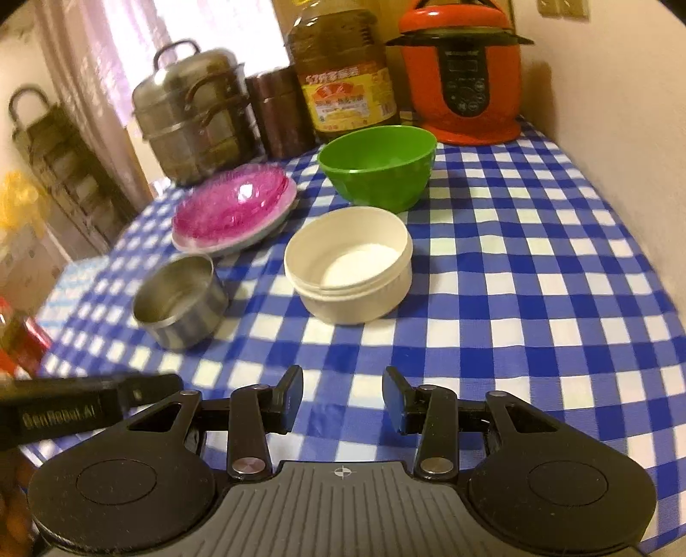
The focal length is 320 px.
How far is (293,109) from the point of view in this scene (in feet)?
1.817

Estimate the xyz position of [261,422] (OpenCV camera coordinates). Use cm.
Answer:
(-2.0, 3.2, 7.5)

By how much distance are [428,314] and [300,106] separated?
1.679 ft

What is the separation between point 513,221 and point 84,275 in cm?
159.4

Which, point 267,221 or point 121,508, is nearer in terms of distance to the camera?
point 121,508

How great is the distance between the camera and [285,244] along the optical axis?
392 mm

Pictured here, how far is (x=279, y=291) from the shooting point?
33.7cm

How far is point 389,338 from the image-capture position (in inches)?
10.46

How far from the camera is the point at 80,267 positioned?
47.22 inches

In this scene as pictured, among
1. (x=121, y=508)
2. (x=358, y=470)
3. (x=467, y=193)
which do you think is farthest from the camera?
(x=467, y=193)

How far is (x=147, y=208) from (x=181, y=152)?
163 mm

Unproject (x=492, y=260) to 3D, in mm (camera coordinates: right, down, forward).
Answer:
(151, -36, 297)

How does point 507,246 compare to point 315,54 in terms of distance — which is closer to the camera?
point 507,246

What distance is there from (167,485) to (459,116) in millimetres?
557

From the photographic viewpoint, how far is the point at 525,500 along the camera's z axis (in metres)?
0.042

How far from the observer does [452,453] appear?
6.0cm

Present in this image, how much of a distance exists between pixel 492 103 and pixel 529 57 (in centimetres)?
23.0

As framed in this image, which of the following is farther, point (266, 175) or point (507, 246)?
point (266, 175)

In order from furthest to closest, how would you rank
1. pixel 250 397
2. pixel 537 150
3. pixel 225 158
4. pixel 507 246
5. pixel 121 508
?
1. pixel 225 158
2. pixel 537 150
3. pixel 507 246
4. pixel 250 397
5. pixel 121 508

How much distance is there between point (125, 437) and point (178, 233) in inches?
16.27

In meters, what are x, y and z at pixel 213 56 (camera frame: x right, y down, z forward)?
(-0.264, -0.492, 0.479)

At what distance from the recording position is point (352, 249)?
0.348m

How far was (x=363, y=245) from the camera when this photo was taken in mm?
346
